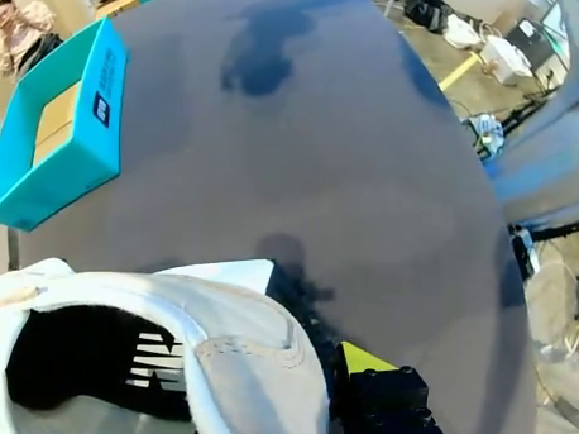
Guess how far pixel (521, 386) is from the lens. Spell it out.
three hundred two millimetres
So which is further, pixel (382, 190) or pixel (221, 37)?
pixel (221, 37)
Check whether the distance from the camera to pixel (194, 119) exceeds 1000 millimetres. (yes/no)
no
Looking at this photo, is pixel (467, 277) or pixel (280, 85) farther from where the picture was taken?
pixel (280, 85)
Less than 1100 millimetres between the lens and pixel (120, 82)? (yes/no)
yes
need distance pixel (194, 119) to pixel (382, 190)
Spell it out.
three hundred thirty-seven millimetres
